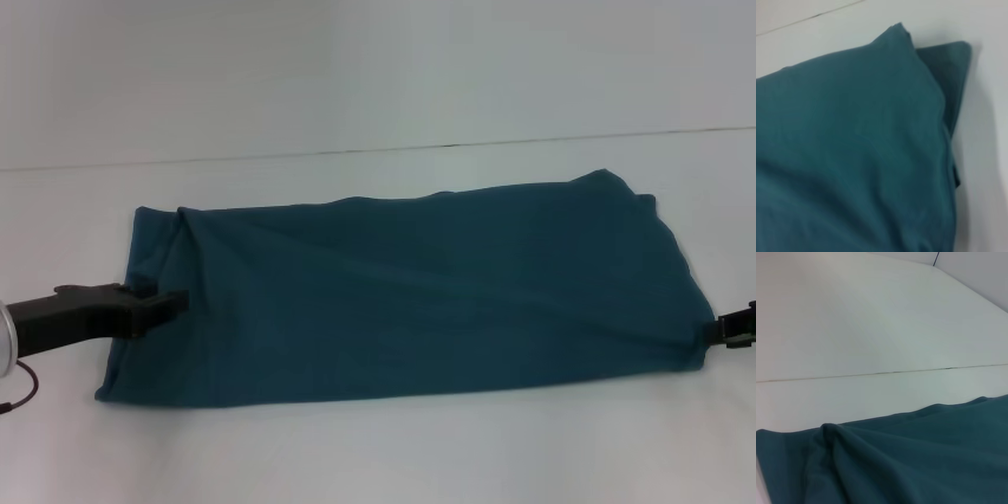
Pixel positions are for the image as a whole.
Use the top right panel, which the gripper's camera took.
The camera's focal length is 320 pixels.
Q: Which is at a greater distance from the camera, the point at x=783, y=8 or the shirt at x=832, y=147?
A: The point at x=783, y=8.
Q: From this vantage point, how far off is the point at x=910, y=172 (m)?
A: About 0.238 m.
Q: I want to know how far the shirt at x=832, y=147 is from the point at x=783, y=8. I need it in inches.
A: About 10.6 in.
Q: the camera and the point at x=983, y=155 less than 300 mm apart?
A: Yes.
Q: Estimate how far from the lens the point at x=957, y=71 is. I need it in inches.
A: About 10.8 in.
